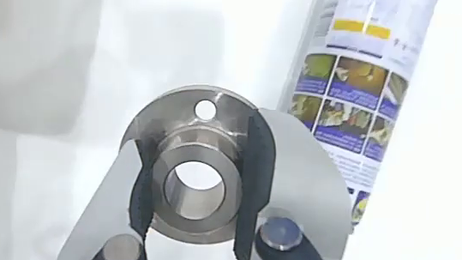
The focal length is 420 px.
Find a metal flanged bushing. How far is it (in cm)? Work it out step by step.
Location: (197, 124)
Edges: (170, 237), (194, 86)
Apparent span = √((194 − 170)² + (237 − 86)²) = 153 px
Actual span ≈ 4.9 cm
Depth = focal length × actual span / apparent span = 420 × 4.9 / 153 = 13.5 cm
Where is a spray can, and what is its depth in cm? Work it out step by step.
Location: (364, 46)
Edges: (301, 66), (402, 101)
Apparent span = √((402 − 301)² + (101 − 66)²) = 107 px
Actual span ≈ 6.3 cm
Depth = focal length × actual span / apparent span = 420 × 6.3 / 107 = 24.7 cm
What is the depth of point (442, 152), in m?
0.304
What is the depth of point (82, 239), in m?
0.093
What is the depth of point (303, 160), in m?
0.098
